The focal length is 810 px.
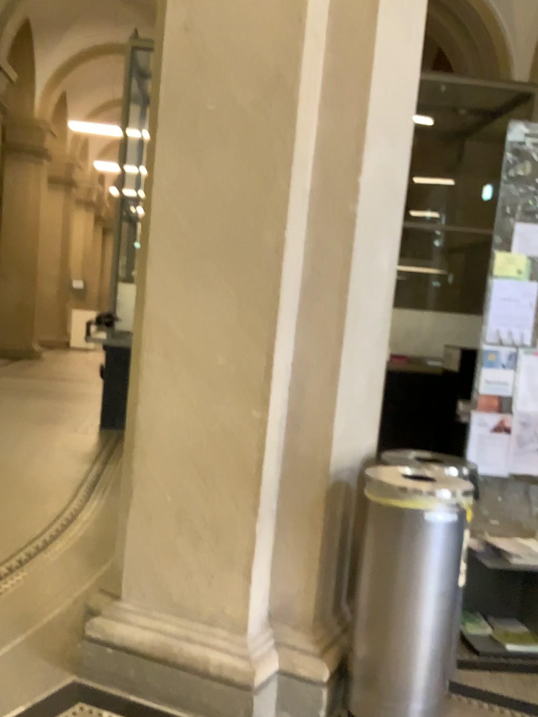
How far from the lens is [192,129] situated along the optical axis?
2845mm

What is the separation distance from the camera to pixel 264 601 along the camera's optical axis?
111 inches

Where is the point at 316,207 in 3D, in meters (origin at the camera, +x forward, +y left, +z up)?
(2.85, -0.16, 0.52)

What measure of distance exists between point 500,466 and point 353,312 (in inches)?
54.3

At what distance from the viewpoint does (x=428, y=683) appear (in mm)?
2717

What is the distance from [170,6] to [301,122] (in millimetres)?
642

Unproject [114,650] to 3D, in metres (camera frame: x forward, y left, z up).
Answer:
(2.89, 0.56, -1.06)

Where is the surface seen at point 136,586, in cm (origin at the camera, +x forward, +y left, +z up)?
(298, 49, -85)

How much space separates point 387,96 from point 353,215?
0.43 m

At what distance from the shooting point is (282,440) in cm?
285

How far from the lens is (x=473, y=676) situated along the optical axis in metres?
3.39

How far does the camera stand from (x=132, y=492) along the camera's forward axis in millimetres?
2973

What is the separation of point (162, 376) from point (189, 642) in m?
0.95

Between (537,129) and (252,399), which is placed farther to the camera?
(537,129)

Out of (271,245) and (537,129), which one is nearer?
(271,245)

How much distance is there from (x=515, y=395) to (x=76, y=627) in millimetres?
2270

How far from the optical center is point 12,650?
3137 mm

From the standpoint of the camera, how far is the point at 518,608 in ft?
12.4

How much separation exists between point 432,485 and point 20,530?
282cm

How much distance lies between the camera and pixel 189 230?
2.85 m
